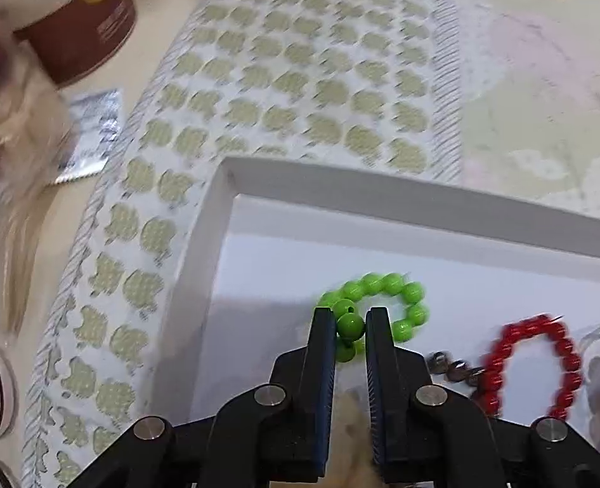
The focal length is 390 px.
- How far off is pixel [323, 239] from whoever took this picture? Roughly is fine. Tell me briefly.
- Somewhere near 17 cm.
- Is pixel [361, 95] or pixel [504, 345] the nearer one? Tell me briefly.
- Closer: pixel [504, 345]
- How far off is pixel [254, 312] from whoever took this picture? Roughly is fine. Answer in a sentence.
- It's about 16 cm away.
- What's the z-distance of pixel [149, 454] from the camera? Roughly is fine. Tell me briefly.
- About 6 cm.
